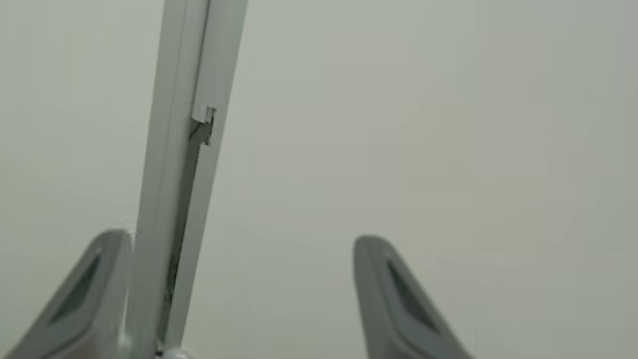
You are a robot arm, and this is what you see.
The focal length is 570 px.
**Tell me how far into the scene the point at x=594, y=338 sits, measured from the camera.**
0.532 m

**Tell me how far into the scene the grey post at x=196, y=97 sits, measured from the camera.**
0.465 m

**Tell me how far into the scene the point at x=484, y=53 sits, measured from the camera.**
0.453 m

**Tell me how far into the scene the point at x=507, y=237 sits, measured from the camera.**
0.501 m

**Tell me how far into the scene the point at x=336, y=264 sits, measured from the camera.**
0.513 m

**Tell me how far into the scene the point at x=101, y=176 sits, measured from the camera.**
0.490 m

